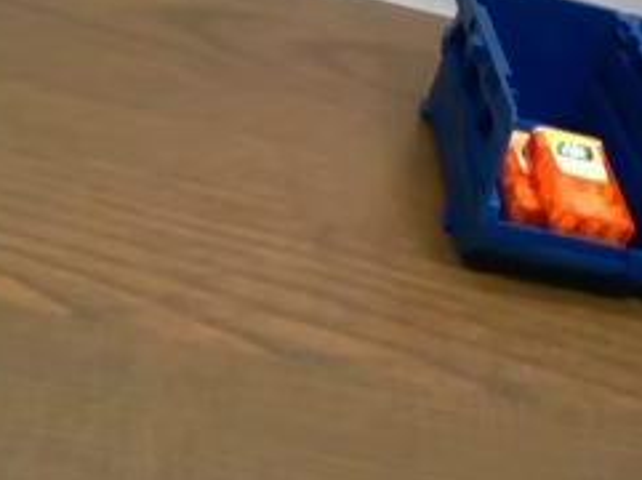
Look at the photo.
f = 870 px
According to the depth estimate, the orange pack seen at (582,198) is 38 centimeters from the camera.
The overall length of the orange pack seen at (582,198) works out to 6 centimeters.
